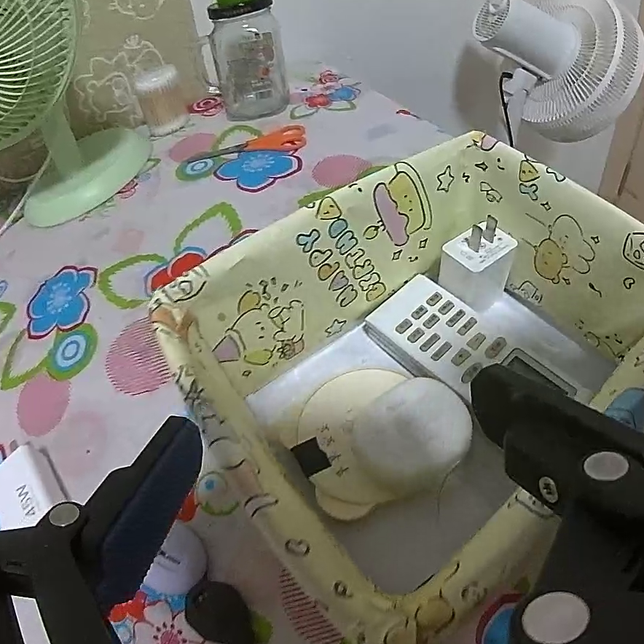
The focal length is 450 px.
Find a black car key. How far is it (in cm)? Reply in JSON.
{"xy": [217, 610], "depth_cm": 16.0}
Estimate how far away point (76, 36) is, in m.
0.261
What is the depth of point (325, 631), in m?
0.159
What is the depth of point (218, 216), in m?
0.355
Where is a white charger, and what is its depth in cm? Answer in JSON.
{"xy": [476, 258], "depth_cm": 23.1}
